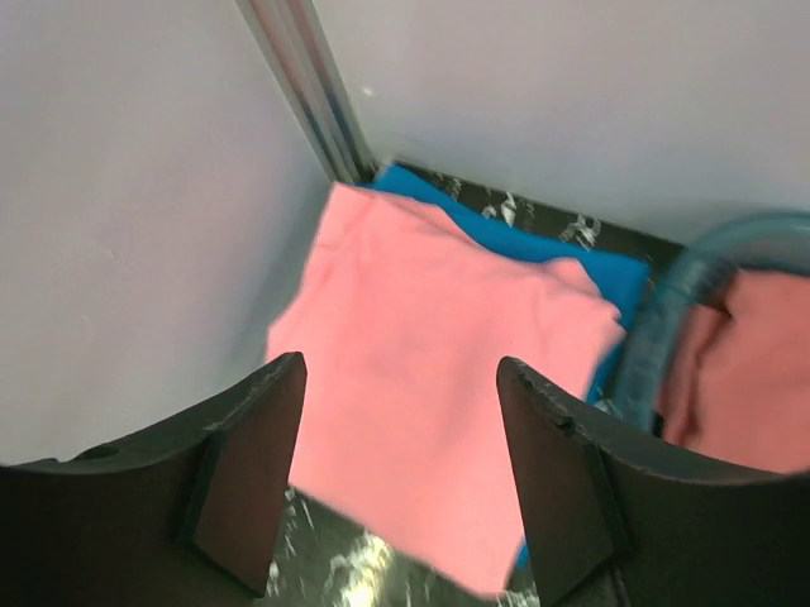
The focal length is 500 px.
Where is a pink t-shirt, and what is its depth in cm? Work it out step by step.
Pixel: (406, 315)
Opposite edges: (357, 520), (483, 250)
Apparent size = √((483 - 357)² + (520 - 250)²) = 298 px
Actual size ≈ 19.9 cm
Depth = focal length × actual size / apparent size = 500 × 19.9 / 298 = 33.4 cm
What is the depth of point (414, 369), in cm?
33.9
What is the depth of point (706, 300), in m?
0.334
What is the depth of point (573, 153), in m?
0.335
